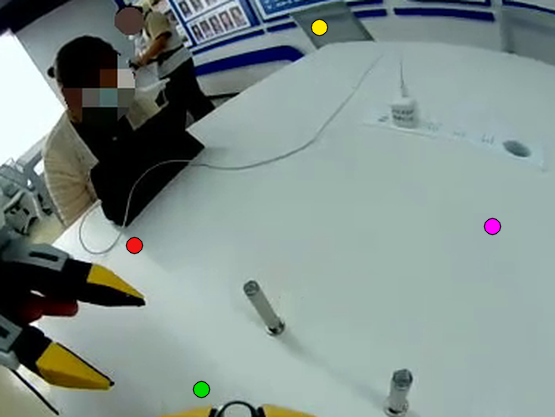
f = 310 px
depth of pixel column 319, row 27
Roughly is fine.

around 133 cm

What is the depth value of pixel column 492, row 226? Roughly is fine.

around 25 cm

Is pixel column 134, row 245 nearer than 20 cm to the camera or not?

no

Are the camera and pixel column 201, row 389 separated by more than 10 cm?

yes

